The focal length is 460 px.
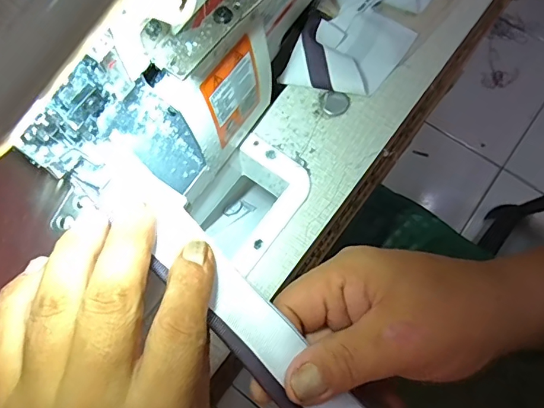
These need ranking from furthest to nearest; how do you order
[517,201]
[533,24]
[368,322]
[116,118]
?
[533,24], [517,201], [116,118], [368,322]

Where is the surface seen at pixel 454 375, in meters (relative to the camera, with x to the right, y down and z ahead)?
(0.085, 0.080, 0.217)

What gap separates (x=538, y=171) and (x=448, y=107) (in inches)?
10.75

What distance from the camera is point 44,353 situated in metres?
0.167

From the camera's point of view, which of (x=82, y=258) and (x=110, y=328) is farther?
(x=82, y=258)

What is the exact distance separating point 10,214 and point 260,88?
16.8 cm

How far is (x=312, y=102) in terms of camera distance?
14.18 inches

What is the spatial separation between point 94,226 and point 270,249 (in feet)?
0.462

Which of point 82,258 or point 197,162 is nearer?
point 82,258

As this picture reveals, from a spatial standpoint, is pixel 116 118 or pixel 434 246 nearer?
pixel 116 118

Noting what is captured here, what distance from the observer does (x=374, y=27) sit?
14.66 inches

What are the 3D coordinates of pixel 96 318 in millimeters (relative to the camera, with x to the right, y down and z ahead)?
(-66, 43, 169)

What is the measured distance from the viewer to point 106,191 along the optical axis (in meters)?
0.219

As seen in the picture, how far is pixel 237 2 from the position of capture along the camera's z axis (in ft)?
0.731

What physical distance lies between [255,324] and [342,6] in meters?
0.279

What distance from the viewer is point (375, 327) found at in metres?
0.213

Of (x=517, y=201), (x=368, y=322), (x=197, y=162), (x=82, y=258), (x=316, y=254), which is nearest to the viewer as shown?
(x=82, y=258)

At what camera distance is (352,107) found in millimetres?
358

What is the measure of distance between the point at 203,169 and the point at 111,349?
5.98 inches

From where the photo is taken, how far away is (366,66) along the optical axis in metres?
0.366

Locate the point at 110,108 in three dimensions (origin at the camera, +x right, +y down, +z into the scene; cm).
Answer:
(-8.3, -4.9, 23.1)

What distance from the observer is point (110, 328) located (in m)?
0.168

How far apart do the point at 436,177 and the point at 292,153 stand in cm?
94.3
